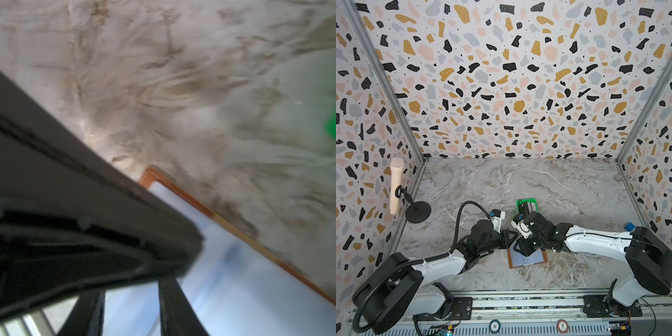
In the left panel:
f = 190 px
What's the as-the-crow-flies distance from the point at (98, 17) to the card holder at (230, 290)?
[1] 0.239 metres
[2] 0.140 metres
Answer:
[1]
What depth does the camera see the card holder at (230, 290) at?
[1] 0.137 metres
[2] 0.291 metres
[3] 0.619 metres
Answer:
[1]
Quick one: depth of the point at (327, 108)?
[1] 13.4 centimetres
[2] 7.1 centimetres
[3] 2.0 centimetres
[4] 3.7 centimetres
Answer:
[1]
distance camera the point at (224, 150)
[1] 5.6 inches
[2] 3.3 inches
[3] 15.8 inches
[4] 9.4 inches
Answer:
[1]
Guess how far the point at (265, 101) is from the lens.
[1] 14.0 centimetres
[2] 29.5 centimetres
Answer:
[1]
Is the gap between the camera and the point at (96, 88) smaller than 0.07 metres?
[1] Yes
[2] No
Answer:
[2]
